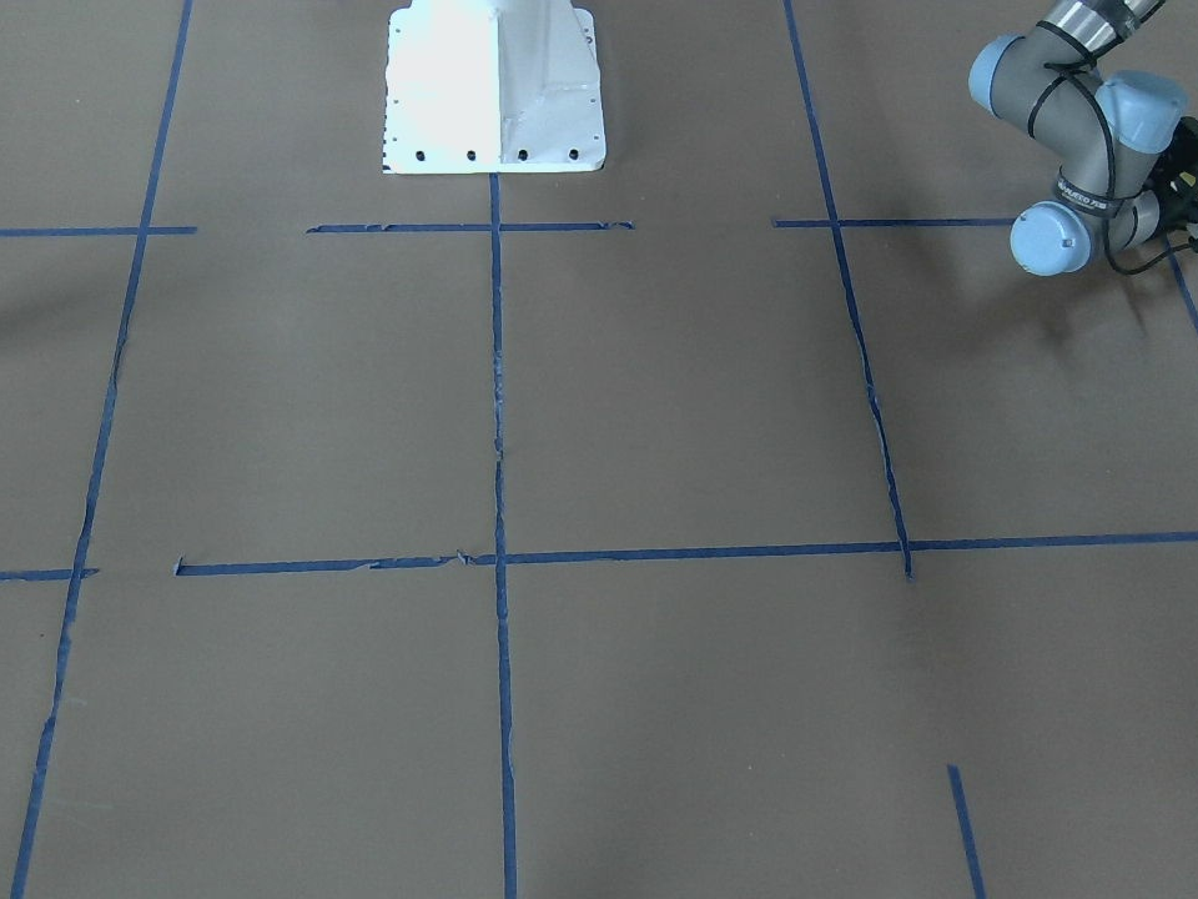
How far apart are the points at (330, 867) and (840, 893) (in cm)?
42.9
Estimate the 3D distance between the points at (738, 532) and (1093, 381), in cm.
45.2
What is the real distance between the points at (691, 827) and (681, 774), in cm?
4.3
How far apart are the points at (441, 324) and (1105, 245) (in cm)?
68.7
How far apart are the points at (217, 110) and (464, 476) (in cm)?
57.5
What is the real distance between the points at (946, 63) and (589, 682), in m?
0.932
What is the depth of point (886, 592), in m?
0.844
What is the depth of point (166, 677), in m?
0.780
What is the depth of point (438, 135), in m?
1.029
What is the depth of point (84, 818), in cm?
72.9
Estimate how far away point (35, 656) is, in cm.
78.1
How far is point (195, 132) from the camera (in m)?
1.029
